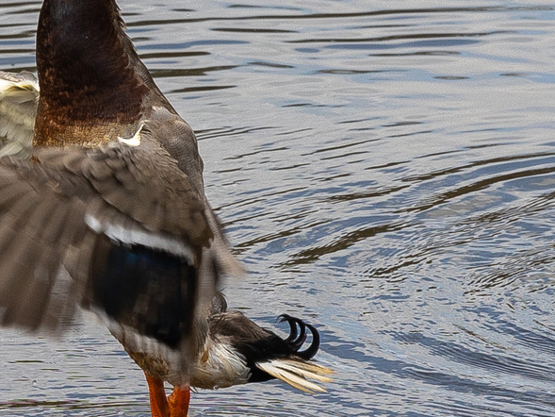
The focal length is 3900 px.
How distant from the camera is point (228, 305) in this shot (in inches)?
524

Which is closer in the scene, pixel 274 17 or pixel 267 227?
pixel 267 227

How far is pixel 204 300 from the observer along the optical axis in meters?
11.0

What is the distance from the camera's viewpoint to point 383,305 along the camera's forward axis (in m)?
13.7

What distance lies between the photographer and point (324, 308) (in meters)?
13.7

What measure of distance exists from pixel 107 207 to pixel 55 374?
244cm

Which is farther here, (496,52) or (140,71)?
(496,52)

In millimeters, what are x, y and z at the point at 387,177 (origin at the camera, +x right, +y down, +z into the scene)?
(448, -124, 15866)

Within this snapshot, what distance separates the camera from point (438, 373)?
12.7m

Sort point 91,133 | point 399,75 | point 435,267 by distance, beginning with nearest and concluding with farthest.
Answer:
point 91,133
point 435,267
point 399,75

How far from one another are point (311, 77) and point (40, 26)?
18.5 ft

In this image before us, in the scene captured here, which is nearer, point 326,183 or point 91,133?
point 91,133

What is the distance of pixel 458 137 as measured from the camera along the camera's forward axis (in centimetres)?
1676

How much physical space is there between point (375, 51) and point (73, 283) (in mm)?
8653

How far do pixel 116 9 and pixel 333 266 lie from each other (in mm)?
2195

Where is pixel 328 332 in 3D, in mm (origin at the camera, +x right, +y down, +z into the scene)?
(174, 423, 13337)

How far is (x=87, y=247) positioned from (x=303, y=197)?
5.10 meters

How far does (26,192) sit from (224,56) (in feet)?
26.3

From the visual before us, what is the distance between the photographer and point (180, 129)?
11936 mm

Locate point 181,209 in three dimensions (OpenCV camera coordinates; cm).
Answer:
(-26, 0, 1073)

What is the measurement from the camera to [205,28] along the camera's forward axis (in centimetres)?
1886

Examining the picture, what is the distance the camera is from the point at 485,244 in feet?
48.6

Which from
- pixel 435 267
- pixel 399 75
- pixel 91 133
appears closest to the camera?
pixel 91 133
